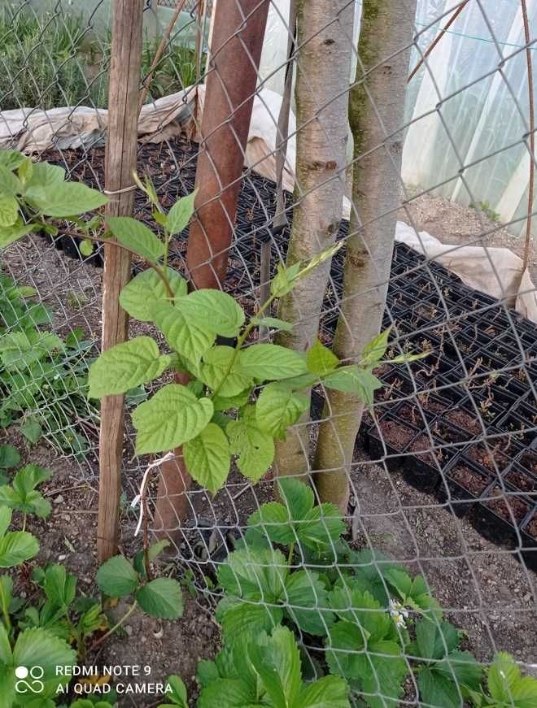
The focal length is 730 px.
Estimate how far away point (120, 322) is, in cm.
79.3
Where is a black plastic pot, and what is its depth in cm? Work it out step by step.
Pixel: (463, 485)
Opposite edges: (456, 515), (469, 460)
Size in pixels = sqrt((469 - 456)**2 + (515 - 460)**2) = 57 px
Physical size ~ 10.0 cm
Distance from the camera = focal length * physical size / size in pixels = 730 * 10.0 / 57 = 128.1 cm
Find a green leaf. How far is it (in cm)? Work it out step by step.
Pixel: (126, 367)
Opposite edges: (89, 384), (168, 354)
Size in pixels = sqrt((168 - 89)**2 + (384 - 354)**2) = 85 px
Physical size ~ 7.7 cm
Distance from the camera = focal length * physical size / size in pixels = 730 * 7.7 / 85 = 66.1 cm
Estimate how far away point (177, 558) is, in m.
1.001
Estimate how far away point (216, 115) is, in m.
0.701
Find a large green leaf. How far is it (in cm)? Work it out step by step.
Pixel: (64, 198)
Opposite edges: (24, 197), (107, 200)
Size in pixels = sqrt((107 - 24)**2 + (200 - 197)**2) = 83 px
Physical size ~ 7.2 cm
Distance from the camera = focal length * physical size / size in pixels = 730 * 7.2 / 83 = 63.3 cm
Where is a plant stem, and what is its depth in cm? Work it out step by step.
Pixel: (242, 342)
Opposite edges: (211, 398), (271, 295)
Size in pixels = sqrt((271 - 211)**2 + (398 - 295)**2) = 119 px
Physical size ~ 11.0 cm
Distance from the camera = focal length * physical size / size in pixels = 730 * 11.0 / 119 = 67.5 cm
